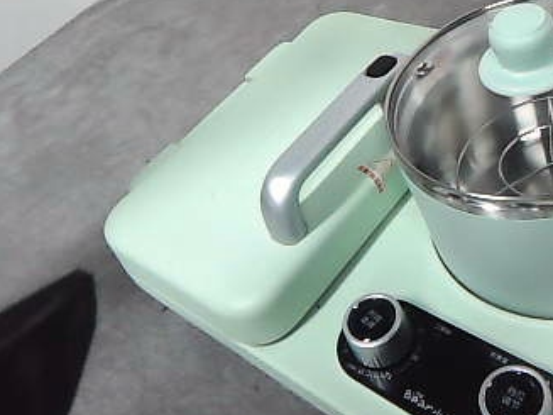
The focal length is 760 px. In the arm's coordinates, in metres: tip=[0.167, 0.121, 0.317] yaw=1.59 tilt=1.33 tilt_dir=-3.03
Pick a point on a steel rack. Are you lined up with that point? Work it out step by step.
Steel rack: at (542, 153)
Going straight down, the gripper lands: below the image
Gap right in the image ≈ 0.037 m
Gap up in the image ≈ 0.231 m
Image right, in the arm's axes = (cos(yaw), sin(yaw)) = (cos(1.59), sin(1.59)) = (-0.019, 1.000)
Image up, in the arm's axes = (-sin(yaw), cos(yaw)) = (-1.000, -0.019)
Move = gap right × image right + gap up × image up = 0.037 × (-0.019, 1.000) + 0.231 × (-1.000, -0.019) = (-0.232, 0.033) m
New position = tip + move = (0.167, 0.121) + (-0.232, 0.033) = (-0.065, 0.154) m
Length of the move = √((-0.232)² + 0.033²) = 0.234 m
Lined up (within 0.02 m)? 0.234 ≥ 0.02, so no
